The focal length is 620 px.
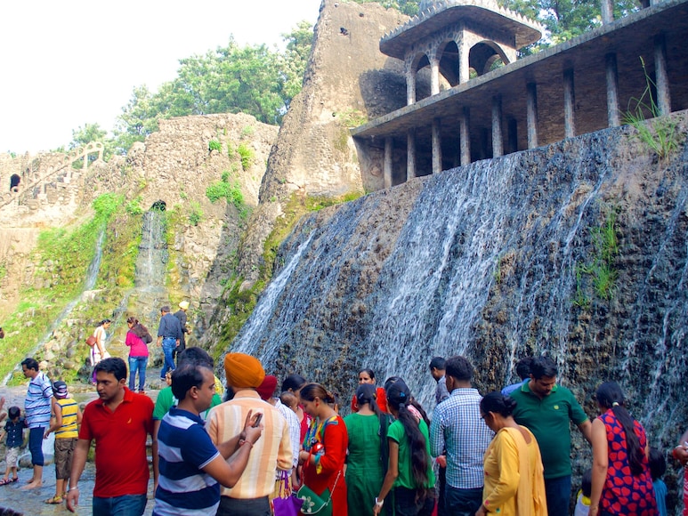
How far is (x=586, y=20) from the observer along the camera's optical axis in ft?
72.2

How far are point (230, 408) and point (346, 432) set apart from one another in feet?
3.23

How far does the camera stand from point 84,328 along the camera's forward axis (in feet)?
54.6

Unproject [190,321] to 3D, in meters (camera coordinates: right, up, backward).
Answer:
(-4.34, -1.80, -17.73)

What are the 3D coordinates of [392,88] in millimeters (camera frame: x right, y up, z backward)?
(1562, 5405, -19802)

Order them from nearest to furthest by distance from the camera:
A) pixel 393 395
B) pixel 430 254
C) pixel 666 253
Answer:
pixel 393 395
pixel 666 253
pixel 430 254

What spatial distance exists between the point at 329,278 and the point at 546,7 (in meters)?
16.9

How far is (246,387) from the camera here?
3.48 metres

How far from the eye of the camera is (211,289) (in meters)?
18.6

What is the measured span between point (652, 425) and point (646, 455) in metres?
2.45

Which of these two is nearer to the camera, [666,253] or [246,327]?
[666,253]

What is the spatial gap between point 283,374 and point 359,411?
23.1 feet

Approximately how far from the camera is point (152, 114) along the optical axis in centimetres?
3984

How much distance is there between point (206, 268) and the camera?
1978 centimetres

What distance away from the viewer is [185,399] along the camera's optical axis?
3.30 metres

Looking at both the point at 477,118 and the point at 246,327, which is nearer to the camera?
the point at 246,327

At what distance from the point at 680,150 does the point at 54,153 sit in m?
29.0

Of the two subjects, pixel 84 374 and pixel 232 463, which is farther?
pixel 84 374

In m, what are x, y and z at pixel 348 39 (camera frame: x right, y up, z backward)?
(0.14, 6.79, -19.33)

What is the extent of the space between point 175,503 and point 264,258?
12.5 metres

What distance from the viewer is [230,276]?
1747 centimetres

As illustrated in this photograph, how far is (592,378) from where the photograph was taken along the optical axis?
6.57 metres

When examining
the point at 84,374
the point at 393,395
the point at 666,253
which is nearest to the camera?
the point at 393,395
